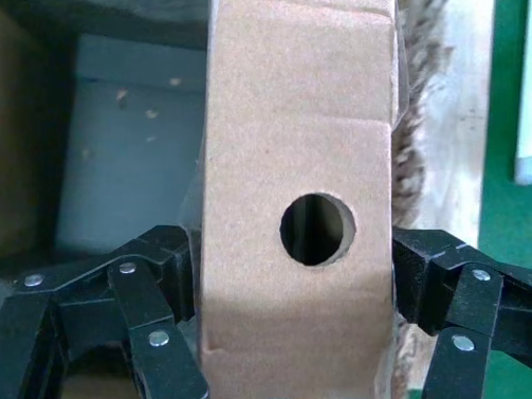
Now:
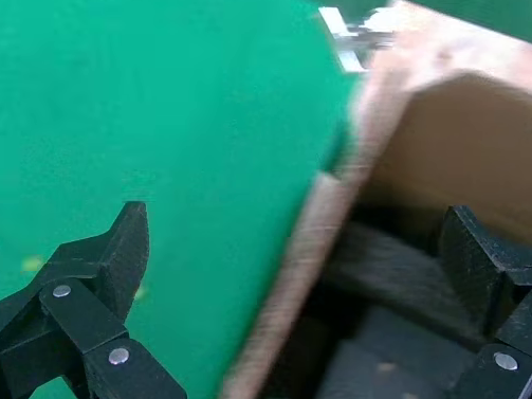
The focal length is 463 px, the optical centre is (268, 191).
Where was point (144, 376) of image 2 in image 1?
on the gripper
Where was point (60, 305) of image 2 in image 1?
on the gripper
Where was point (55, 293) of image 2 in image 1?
on the gripper
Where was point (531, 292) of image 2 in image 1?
on the gripper
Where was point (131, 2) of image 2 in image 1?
out of view
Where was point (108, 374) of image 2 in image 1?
on the gripper
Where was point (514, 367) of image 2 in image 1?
on the gripper
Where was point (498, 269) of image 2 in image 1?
on the gripper
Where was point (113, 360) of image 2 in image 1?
on the gripper
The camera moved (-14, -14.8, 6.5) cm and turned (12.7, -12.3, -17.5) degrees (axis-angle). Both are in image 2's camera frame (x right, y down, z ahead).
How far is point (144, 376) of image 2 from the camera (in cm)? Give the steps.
In image 1: it moves with the camera, so can't triangulate
Depth by eye: about 7.8 cm
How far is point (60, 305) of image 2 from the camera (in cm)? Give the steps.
In image 1: it moves with the camera, so can't triangulate
Depth by eye: about 9.5 cm
